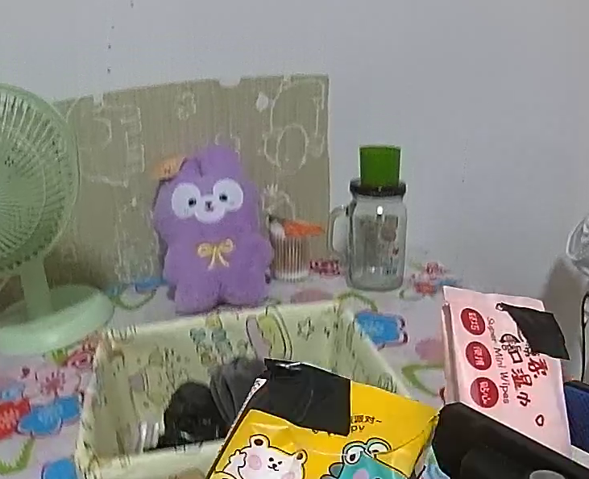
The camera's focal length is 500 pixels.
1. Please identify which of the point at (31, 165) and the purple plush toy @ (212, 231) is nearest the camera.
point at (31, 165)
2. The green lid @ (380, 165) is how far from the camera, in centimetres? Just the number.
60.8
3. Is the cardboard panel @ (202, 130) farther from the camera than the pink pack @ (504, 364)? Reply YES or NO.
YES
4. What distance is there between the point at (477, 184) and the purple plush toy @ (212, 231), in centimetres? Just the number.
45.5
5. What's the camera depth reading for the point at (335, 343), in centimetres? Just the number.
39.1
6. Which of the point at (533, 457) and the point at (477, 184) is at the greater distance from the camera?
point at (477, 184)
